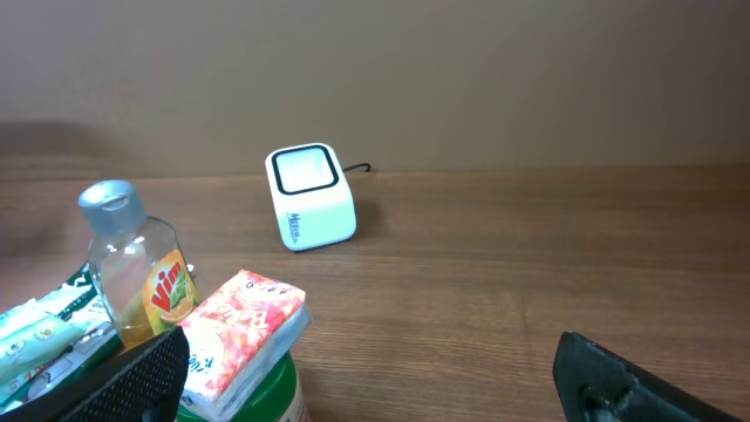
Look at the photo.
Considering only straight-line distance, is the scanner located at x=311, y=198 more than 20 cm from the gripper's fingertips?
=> Yes.
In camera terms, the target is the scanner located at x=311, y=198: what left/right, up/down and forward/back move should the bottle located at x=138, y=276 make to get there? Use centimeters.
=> 8.0 cm to the right, 5.5 cm up, 18.9 cm forward.
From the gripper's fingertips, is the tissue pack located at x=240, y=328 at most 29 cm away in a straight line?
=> Yes.
